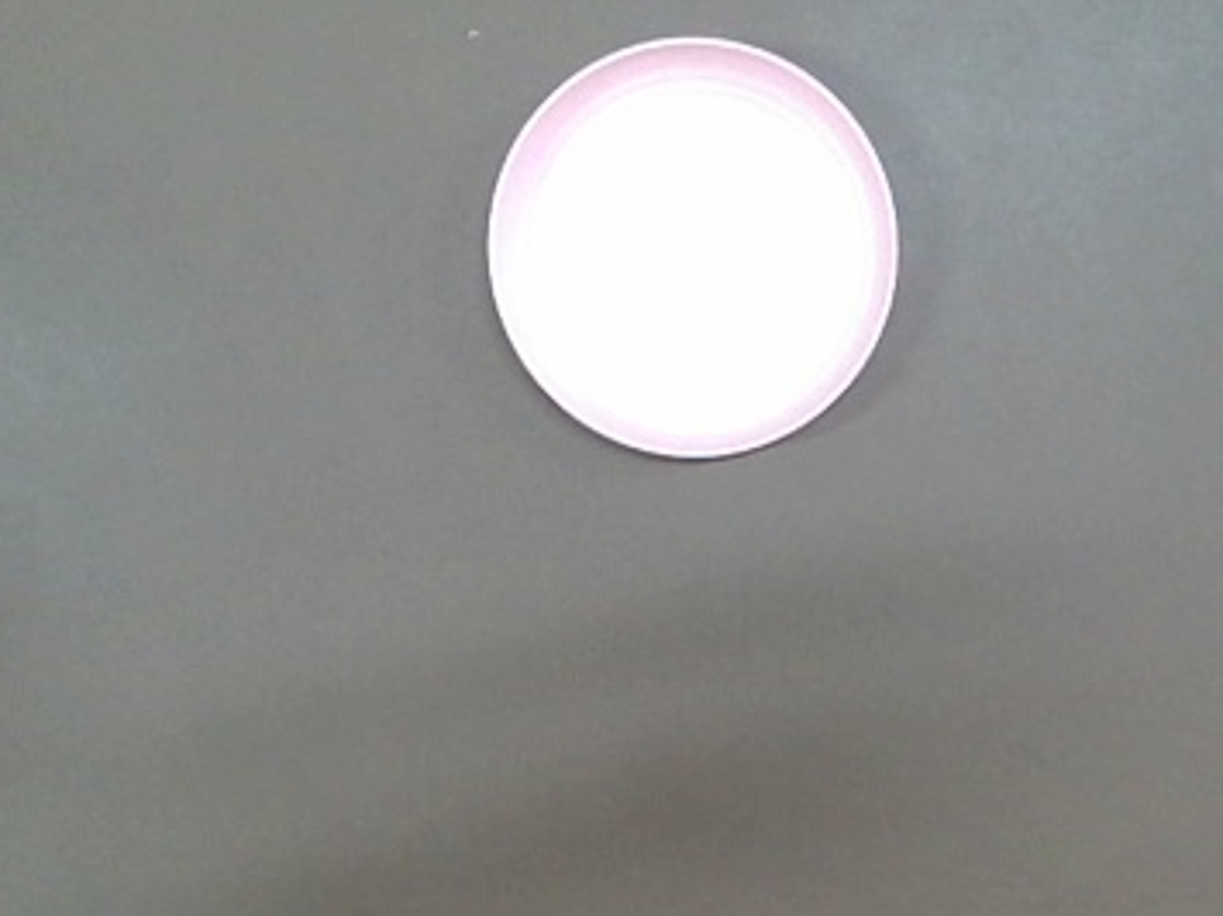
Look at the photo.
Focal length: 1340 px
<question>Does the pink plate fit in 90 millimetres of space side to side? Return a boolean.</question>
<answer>False</answer>
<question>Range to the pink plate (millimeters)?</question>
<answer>649 millimetres.</answer>
